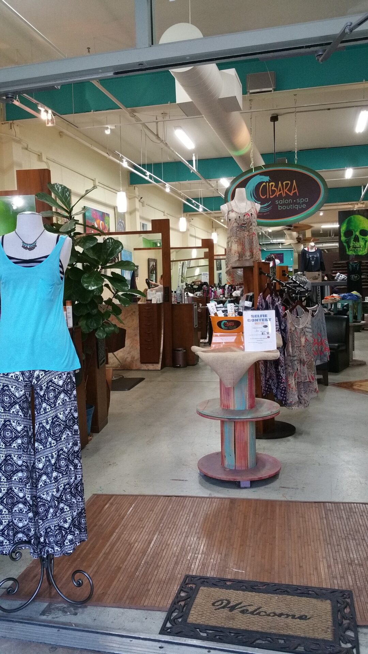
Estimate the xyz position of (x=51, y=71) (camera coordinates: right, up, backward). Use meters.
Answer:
(-0.60, 1.15, -2.18)

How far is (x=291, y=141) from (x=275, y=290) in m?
9.08

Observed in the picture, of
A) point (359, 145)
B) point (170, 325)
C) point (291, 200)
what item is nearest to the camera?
point (291, 200)

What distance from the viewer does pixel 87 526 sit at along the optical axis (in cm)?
288

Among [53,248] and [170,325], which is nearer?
[53,248]

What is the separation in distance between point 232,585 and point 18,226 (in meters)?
1.87

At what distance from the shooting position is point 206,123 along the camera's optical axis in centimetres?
1021

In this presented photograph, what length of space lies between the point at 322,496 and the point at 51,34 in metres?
6.31

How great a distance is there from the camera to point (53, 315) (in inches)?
80.9

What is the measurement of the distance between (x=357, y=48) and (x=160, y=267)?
250 inches

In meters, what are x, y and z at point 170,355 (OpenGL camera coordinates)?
(-0.23, -0.49, -8.32)

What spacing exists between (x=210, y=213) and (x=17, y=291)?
18597 mm

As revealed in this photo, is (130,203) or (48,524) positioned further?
(130,203)

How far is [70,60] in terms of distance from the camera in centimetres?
216

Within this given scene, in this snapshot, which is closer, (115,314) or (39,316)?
(39,316)

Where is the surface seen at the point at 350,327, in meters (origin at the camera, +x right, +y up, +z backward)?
(2.69, 0.00, -7.82)

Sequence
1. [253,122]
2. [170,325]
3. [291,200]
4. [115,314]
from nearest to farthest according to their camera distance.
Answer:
1. [115,314]
2. [291,200]
3. [170,325]
4. [253,122]

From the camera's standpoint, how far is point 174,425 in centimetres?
489

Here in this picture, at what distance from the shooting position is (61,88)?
7520 millimetres

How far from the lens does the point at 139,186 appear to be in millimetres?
14547

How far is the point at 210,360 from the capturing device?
3.13m

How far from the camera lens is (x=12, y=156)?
8.38 meters

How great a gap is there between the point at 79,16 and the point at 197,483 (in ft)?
18.4
